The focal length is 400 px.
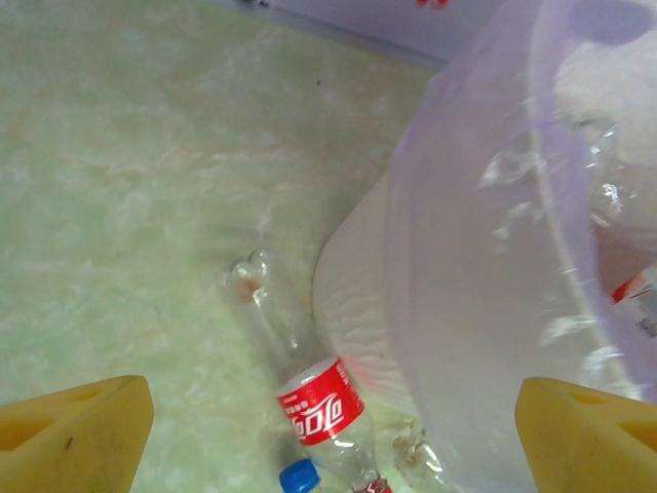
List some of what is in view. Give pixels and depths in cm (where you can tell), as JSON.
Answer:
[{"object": "red-labelled Coca-Cola bottle", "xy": [320, 409], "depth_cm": 31.4}, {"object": "bin", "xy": [462, 288]}]

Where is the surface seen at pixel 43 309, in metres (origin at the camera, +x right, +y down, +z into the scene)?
(-0.230, 0.051, 0.322)

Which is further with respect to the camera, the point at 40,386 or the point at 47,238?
the point at 47,238

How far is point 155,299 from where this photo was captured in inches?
13.85

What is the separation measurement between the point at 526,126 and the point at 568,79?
0.635 ft

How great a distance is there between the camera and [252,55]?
0.45 metres

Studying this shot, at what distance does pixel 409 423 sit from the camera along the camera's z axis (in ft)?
1.30

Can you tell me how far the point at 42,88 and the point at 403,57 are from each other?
0.42 m

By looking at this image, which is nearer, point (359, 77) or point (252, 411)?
point (252, 411)

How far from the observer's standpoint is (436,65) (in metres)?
0.55

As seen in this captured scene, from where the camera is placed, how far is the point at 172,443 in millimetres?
328

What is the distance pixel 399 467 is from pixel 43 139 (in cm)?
44.6

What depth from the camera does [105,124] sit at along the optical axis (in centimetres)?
37.7

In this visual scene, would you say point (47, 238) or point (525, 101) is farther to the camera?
point (47, 238)

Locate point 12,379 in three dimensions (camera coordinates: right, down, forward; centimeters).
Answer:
(-24.0, 10.1, 30.4)

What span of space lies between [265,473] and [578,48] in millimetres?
392

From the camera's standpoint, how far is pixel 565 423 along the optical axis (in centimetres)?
7.6

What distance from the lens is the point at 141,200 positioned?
1.212 feet
